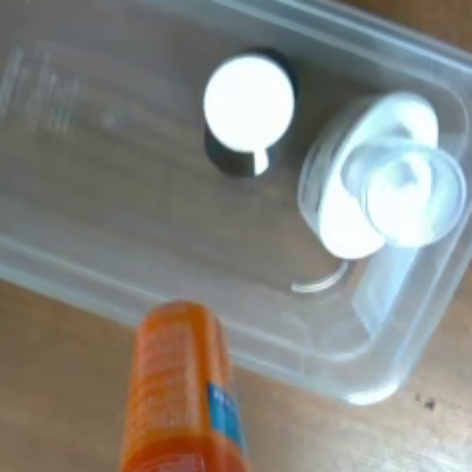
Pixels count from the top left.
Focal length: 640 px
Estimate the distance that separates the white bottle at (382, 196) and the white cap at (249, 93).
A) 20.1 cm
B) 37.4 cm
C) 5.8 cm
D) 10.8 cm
C
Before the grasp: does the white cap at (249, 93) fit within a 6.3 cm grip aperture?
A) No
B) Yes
B
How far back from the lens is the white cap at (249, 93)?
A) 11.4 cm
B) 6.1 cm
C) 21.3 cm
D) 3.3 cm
C
